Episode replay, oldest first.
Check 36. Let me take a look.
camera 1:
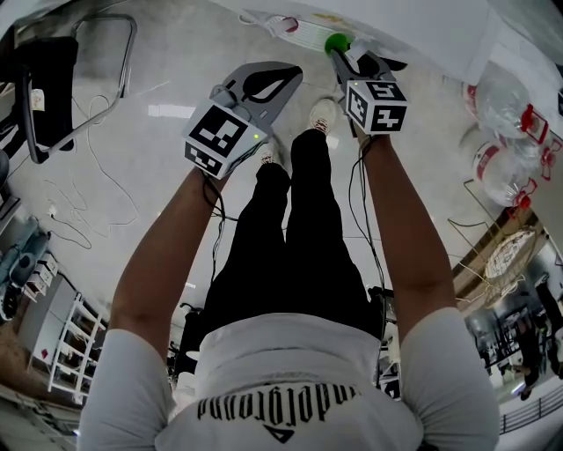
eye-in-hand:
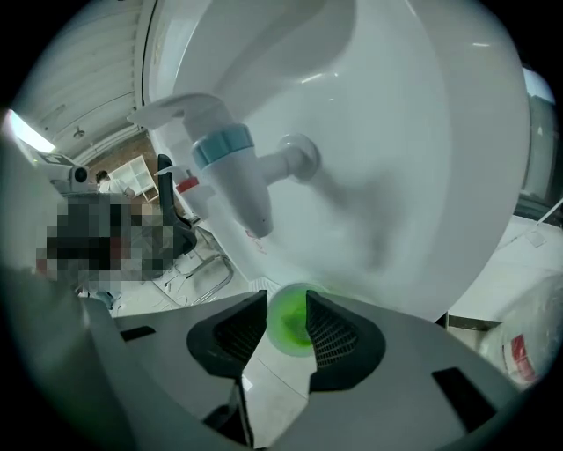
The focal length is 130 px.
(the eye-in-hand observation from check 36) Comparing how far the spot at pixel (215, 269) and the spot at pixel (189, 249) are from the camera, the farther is the spot at pixel (215, 269).
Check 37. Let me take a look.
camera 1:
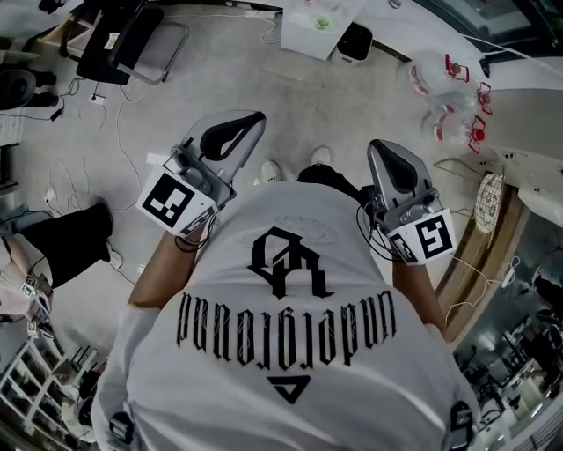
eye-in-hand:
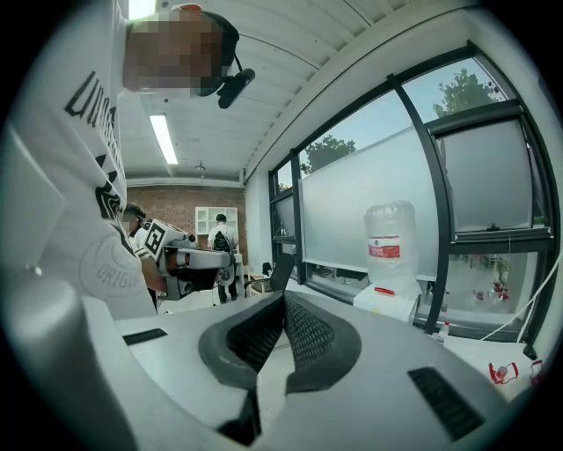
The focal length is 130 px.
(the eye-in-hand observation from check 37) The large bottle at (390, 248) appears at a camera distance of 509 millimeters.
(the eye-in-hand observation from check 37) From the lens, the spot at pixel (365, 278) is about 1357 millimeters away.
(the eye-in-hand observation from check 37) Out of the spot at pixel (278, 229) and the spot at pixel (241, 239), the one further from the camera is the spot at pixel (241, 239).
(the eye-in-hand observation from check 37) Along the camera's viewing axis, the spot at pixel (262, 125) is 1794 millimeters out.
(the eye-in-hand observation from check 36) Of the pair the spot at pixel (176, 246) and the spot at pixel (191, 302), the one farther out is the spot at pixel (191, 302).
